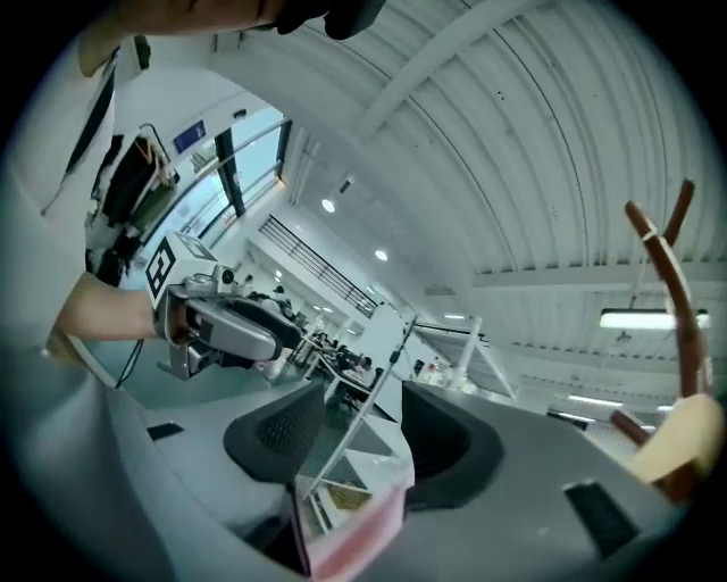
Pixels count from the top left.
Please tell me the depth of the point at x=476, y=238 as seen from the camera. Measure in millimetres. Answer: About 1581 mm
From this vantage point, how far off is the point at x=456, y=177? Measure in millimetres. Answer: About 1224 mm
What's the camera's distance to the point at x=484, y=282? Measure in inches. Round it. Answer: About 73 in
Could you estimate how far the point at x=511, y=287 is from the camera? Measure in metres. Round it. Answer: About 1.52 m
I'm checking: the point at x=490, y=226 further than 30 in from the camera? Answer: Yes
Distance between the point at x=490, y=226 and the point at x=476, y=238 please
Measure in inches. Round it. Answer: About 8 in
